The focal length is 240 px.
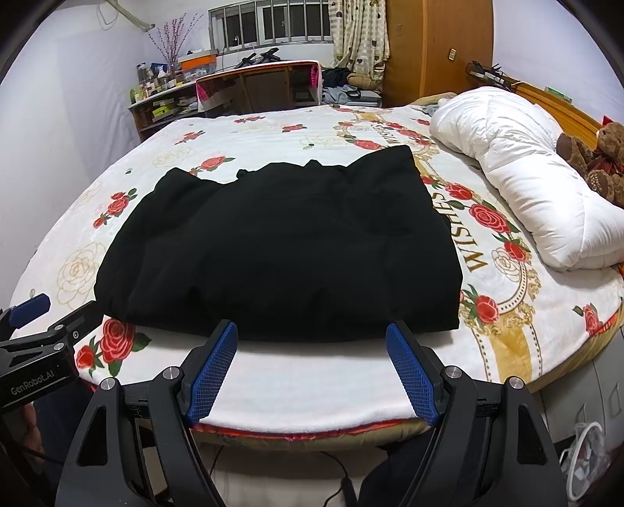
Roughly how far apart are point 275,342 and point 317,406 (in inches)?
3.85

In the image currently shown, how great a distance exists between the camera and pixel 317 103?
1.445 meters

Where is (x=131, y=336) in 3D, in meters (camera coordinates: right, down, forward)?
(-0.285, 0.119, 0.291)

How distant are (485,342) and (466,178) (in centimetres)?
57.0

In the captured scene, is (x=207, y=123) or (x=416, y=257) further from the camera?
(x=207, y=123)

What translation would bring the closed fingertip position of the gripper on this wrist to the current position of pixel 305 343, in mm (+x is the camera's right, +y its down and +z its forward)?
(-7, 65, 162)

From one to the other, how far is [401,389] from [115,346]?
0.426 m

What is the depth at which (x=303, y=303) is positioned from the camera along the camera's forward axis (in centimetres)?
24.7

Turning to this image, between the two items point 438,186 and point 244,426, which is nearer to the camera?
point 244,426

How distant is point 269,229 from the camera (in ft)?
0.915

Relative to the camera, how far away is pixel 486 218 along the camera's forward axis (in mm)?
467

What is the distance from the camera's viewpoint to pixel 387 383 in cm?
24.8

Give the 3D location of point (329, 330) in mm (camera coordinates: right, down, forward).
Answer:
(21, 75, 255)

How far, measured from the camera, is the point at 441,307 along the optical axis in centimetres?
24.4

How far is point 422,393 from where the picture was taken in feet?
0.227

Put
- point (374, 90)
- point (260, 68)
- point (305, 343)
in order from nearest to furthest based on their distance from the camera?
point (305, 343) < point (260, 68) < point (374, 90)

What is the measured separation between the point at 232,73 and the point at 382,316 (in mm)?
1601

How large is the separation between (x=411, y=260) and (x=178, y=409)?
261 mm

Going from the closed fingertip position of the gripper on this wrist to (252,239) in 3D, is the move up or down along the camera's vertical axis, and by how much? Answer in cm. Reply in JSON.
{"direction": "up", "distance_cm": 6.2}

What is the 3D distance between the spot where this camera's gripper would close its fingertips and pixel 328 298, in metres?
0.117

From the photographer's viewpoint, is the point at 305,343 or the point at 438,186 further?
the point at 438,186

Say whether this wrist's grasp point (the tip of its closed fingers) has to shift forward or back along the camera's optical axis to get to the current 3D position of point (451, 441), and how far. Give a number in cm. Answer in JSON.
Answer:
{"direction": "back", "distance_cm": 8.7}

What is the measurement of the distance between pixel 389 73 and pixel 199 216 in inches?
81.41

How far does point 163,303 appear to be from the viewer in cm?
25.2

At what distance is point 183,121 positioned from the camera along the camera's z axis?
1136 mm

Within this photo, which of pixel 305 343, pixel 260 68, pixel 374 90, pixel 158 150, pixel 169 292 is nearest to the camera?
pixel 169 292

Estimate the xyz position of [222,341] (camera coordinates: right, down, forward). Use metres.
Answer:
(-0.037, 0.034, 0.092)
